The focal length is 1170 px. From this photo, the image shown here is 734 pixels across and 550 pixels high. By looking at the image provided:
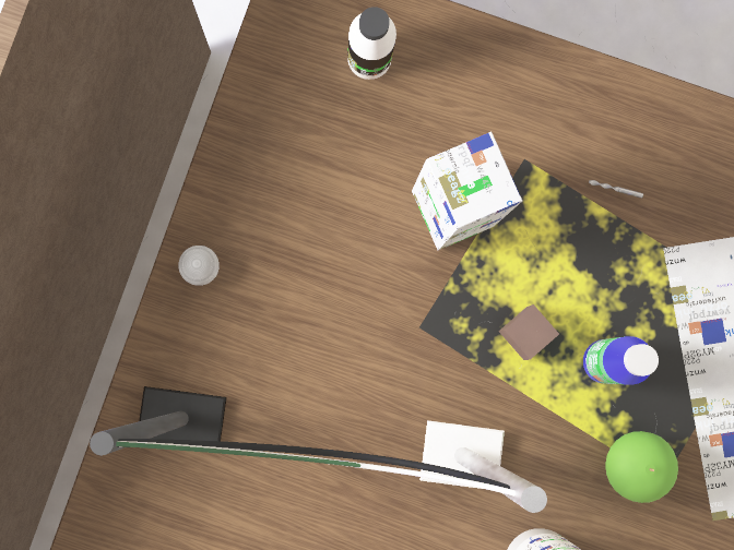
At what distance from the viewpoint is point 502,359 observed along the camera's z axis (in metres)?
1.263

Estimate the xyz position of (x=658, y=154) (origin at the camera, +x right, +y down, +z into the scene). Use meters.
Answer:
(0.319, -0.132, 1.289)

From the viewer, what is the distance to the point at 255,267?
1263 mm

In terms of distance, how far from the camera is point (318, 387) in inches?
49.40

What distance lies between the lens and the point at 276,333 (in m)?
1.258

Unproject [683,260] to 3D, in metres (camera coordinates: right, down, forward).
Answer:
(0.344, -0.016, 1.279)

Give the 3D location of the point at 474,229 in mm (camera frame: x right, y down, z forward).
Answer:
(109, -46, 1191)

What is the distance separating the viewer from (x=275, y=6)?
128.8 centimetres

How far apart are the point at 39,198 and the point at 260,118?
25.8 centimetres

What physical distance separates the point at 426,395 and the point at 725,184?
402 millimetres

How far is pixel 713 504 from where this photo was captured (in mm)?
1258

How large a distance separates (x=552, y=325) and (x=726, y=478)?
0.256 m

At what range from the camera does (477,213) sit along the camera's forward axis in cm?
108.1

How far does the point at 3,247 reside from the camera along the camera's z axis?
121.3 cm

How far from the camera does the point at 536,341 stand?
122.5cm

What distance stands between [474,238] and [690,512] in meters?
0.373
